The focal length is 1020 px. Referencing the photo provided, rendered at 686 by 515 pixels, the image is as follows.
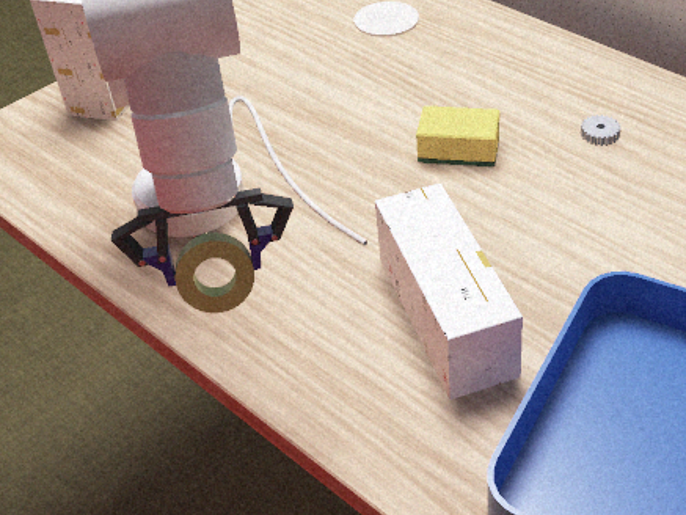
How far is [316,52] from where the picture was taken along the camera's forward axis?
4.378ft

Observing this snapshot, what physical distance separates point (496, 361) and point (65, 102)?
2.184 ft

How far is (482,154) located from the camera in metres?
1.12

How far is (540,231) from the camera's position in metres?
1.04

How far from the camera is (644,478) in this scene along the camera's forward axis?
81.3 cm

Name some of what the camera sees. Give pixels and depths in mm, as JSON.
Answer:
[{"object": "sponge", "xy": [457, 135], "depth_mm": 1109}, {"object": "coaster", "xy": [386, 19], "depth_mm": 1374}, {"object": "box", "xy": [449, 291], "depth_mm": 881}]

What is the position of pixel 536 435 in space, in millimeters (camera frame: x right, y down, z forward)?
(164, 151, 854)

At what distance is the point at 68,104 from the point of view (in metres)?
1.26

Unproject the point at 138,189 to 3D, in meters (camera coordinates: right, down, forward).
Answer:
(-0.214, -0.073, 1.099)

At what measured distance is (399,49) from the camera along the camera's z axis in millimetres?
1323

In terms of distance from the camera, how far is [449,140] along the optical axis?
43.83 inches

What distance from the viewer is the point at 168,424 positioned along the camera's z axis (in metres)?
1.73
